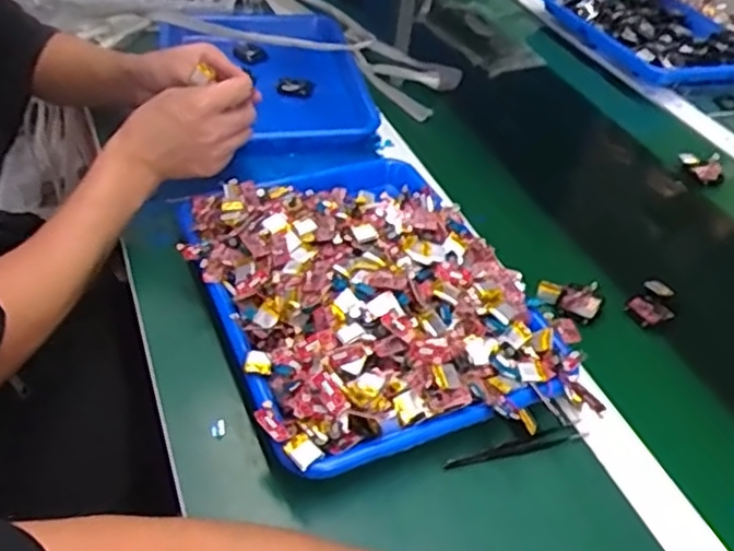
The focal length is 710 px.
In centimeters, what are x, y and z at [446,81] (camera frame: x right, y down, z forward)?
(10.2, -24.9, 91.3)

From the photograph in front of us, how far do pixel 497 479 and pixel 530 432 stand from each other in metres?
0.04

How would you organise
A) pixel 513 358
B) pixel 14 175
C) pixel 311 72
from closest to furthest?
pixel 513 358 → pixel 311 72 → pixel 14 175

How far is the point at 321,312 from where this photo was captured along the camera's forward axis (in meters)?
0.53

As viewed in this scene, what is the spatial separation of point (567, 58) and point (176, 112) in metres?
0.83

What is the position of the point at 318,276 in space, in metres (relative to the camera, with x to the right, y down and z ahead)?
(-0.038, 0.000, 0.552)

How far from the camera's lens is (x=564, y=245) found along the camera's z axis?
3.122 feet

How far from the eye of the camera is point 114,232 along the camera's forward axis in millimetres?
642

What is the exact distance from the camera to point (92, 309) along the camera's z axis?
81.0cm

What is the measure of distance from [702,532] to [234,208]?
45.7cm

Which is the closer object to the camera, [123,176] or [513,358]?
[513,358]

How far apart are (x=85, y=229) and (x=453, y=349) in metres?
0.33

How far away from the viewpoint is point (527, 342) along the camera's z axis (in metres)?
0.56

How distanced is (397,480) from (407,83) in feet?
1.94

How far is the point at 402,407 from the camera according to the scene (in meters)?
0.50

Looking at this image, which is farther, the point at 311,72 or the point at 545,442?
the point at 311,72

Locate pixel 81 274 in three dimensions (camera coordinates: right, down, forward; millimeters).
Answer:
(-246, 0, 610)

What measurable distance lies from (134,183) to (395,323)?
0.28 meters

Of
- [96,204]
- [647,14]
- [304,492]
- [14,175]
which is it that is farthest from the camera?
[14,175]

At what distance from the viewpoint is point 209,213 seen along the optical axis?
64.0cm

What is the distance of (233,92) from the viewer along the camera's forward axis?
632 mm

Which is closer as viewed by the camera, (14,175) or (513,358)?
(513,358)

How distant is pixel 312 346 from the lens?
0.51 meters
